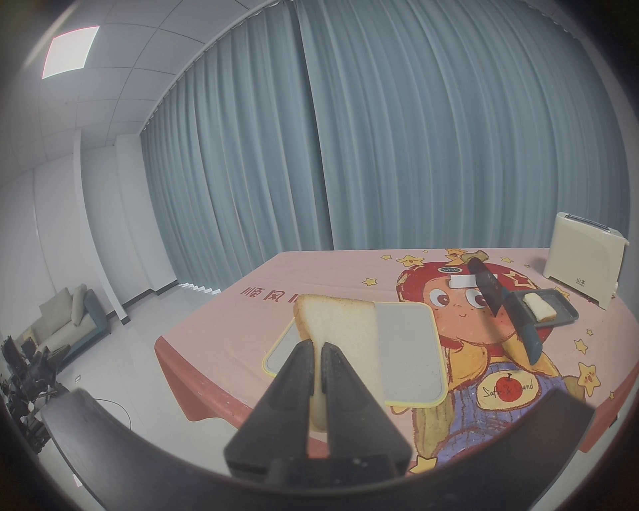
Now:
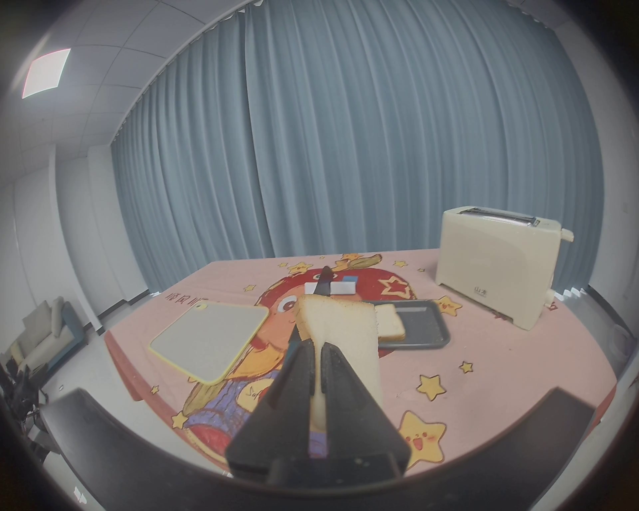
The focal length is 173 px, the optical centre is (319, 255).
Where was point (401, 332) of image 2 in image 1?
[554, 313]
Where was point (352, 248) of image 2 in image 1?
[420, 244]
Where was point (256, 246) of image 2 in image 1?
[310, 238]
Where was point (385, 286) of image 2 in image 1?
[513, 279]
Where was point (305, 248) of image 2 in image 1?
[368, 242]
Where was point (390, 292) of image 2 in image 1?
[520, 284]
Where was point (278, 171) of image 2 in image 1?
[343, 160]
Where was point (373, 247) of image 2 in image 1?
[438, 245]
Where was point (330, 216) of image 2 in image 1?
[399, 210]
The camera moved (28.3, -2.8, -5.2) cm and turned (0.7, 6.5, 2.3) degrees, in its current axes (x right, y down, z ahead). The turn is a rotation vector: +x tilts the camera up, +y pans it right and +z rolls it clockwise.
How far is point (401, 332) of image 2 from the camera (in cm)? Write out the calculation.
Match in image 1: (554, 313)
Lens distortion: too large to triangulate
Depth by eye ≈ 22.5 cm
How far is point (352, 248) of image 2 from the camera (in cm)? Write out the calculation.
Match in image 1: (420, 244)
Lens distortion: too large to triangulate
Depth by eye ≈ 111.0 cm
